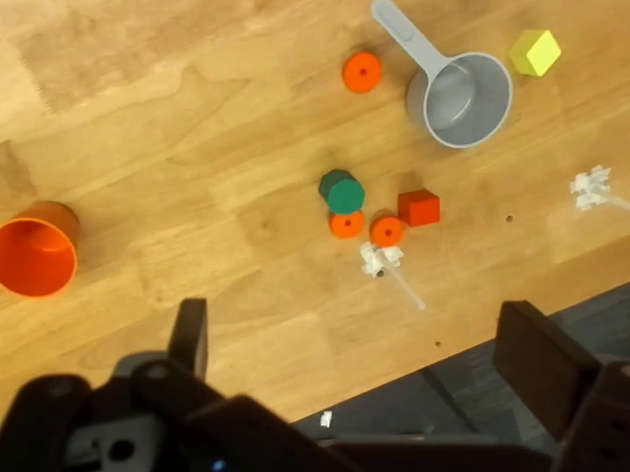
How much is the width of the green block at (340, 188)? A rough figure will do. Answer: About 4 cm
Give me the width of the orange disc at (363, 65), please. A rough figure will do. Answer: About 4 cm
